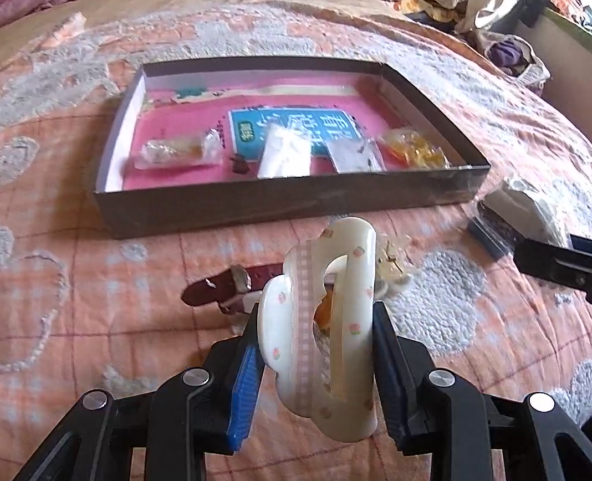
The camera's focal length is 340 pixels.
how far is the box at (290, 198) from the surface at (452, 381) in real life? 17 centimeters.
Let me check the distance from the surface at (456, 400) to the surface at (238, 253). 17 centimeters.
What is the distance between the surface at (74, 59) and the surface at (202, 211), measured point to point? 45 centimeters.
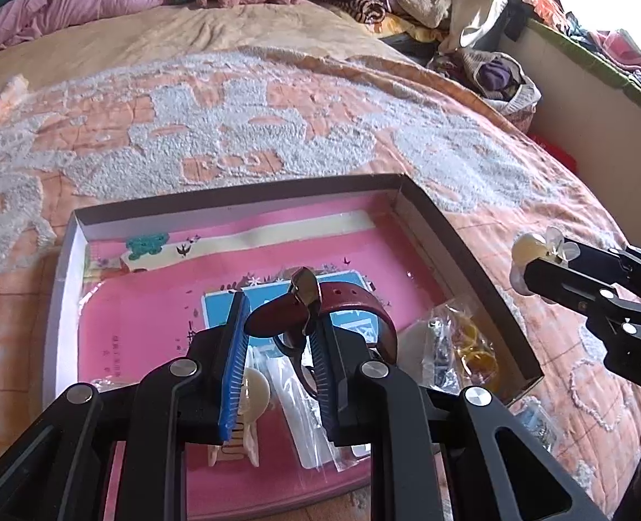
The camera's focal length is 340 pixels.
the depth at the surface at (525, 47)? 133 centimeters.
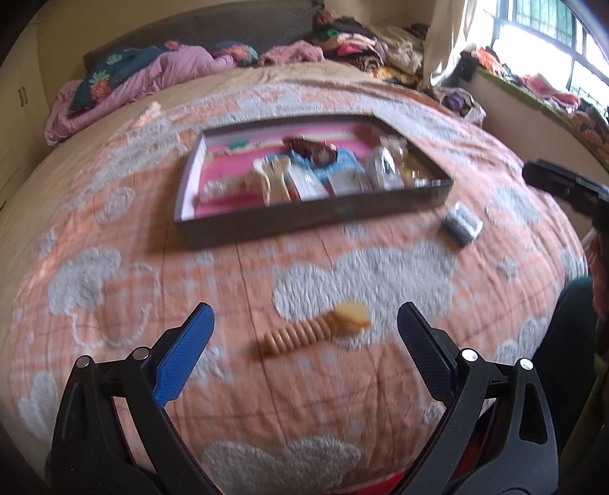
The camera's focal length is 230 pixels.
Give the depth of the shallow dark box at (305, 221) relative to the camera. 22 centimeters.
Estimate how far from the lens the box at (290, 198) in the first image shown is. 22 centimeters.
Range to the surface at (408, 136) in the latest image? 38 centimeters.
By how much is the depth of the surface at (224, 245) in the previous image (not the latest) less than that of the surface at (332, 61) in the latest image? 89 centimeters.
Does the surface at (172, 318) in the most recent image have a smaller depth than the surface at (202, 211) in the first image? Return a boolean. True
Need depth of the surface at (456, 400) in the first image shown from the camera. 7 centimeters.
